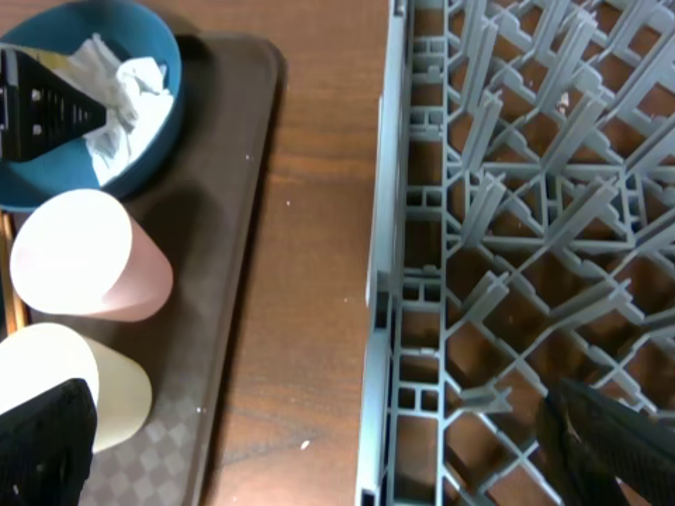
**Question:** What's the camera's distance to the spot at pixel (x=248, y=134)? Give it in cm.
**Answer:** roughly 36.8 cm

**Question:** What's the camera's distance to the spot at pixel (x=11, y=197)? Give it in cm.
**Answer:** roughly 34.3 cm

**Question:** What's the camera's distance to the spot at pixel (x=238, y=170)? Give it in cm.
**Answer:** roughly 35.9 cm

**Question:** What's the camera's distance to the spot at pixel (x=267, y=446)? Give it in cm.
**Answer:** roughly 29.3 cm

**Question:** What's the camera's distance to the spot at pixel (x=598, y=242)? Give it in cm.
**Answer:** roughly 29.9 cm

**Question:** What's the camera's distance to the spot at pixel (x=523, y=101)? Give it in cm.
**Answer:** roughly 34.5 cm

